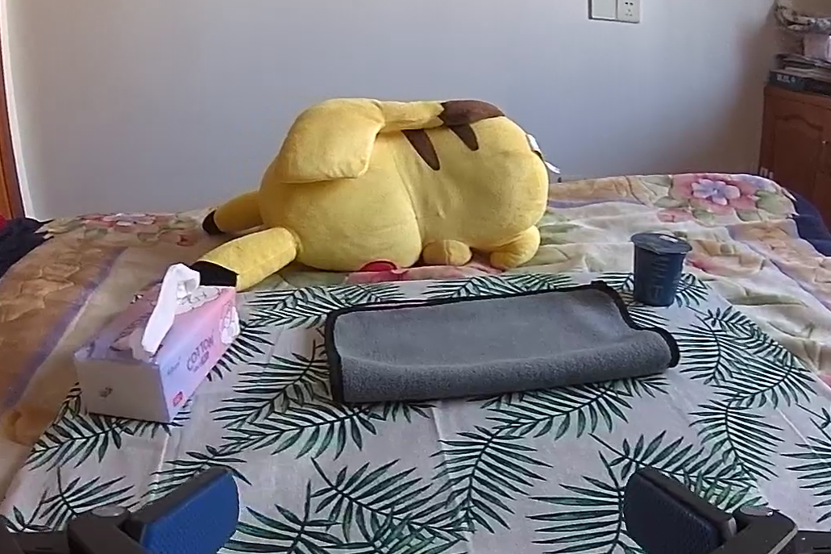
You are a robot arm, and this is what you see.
Q1. Listing them right to left as the camera sees them, which should I name first, the dark blue cup or the yellow plush toy?
A1. the dark blue cup

Q2. If the dark blue cup stays put and the yellow plush toy is nudged so they separate, which way is the yellow plush toy nudged, right or left, as the camera sees it?
A2. left

